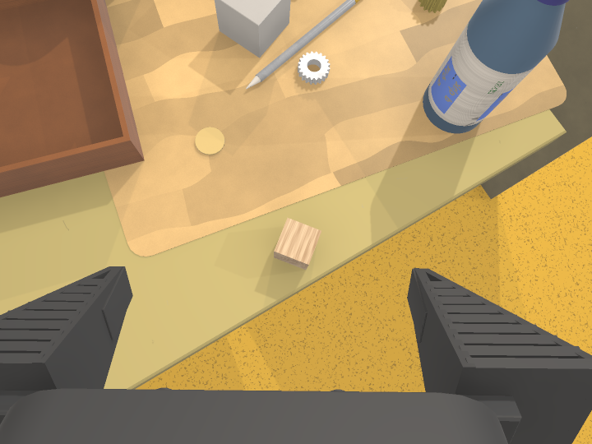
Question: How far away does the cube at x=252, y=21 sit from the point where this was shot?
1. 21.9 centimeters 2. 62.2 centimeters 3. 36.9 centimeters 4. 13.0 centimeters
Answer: 3.

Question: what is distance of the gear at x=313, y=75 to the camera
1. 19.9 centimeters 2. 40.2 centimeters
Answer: 2.

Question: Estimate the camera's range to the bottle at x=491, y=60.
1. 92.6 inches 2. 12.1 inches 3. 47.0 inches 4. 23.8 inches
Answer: 2.

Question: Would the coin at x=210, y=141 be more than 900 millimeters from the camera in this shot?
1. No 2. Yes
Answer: 1.

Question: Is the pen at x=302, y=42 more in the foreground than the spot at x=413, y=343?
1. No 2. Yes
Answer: 2.

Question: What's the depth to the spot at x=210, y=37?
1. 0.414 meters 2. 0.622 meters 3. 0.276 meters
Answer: 1.

